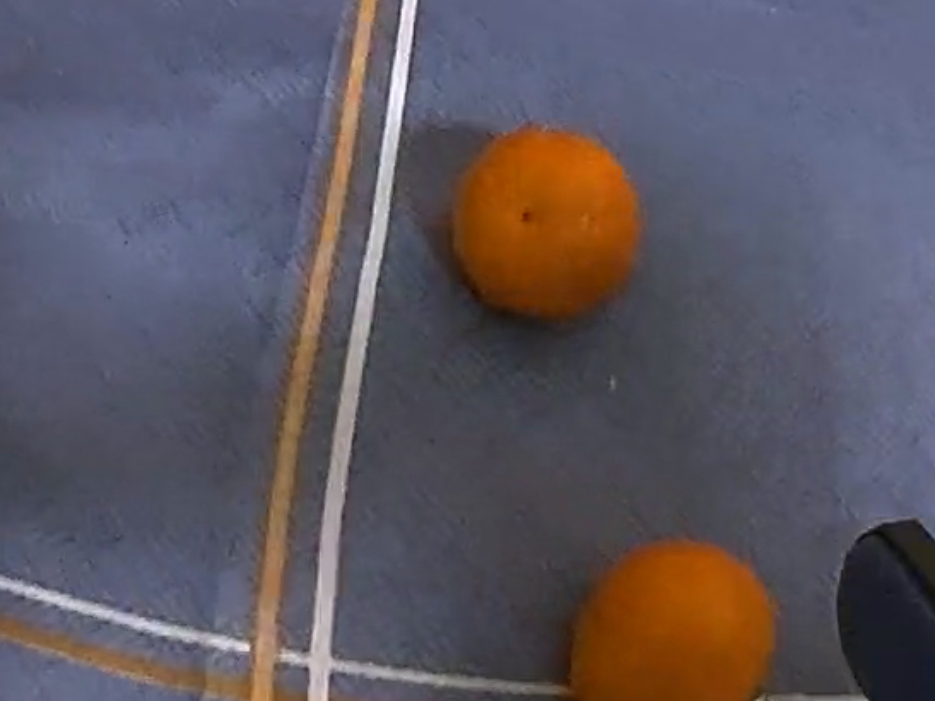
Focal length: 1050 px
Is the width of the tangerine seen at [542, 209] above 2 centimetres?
yep
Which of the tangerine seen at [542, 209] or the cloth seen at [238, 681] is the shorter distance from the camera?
the cloth
